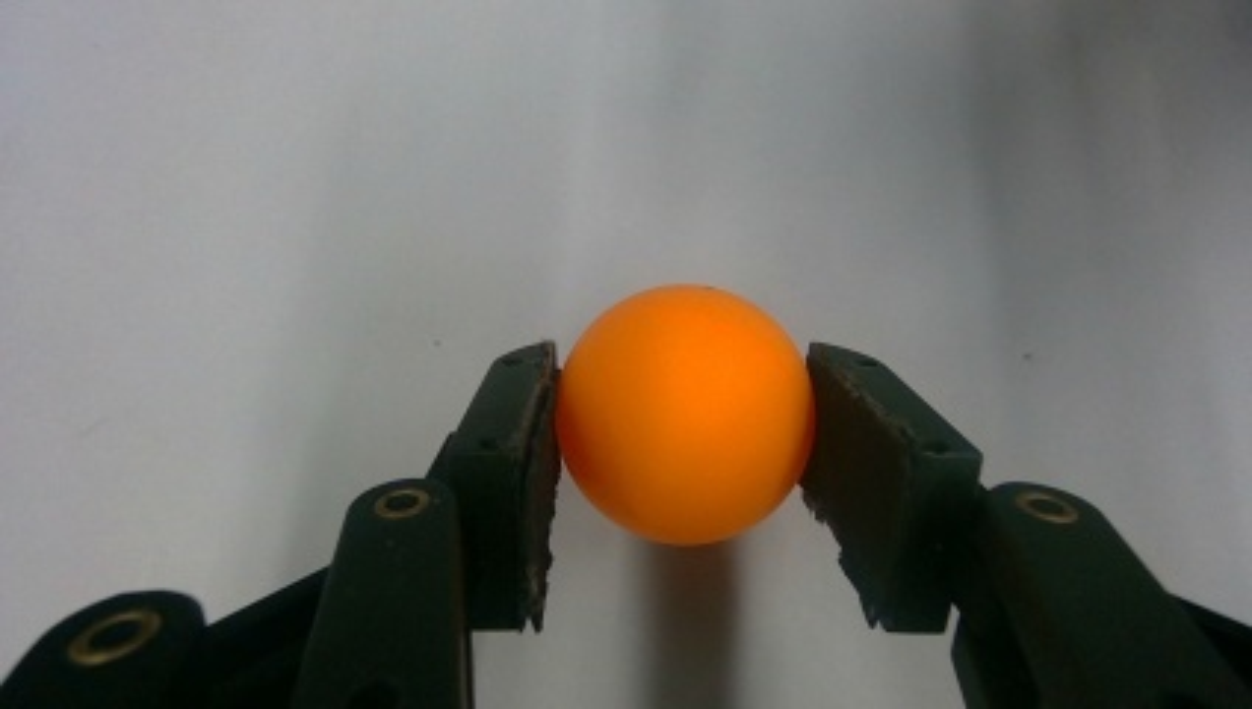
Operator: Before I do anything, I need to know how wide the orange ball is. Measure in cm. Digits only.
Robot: 3.3
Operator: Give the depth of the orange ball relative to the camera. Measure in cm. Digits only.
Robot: 7.5
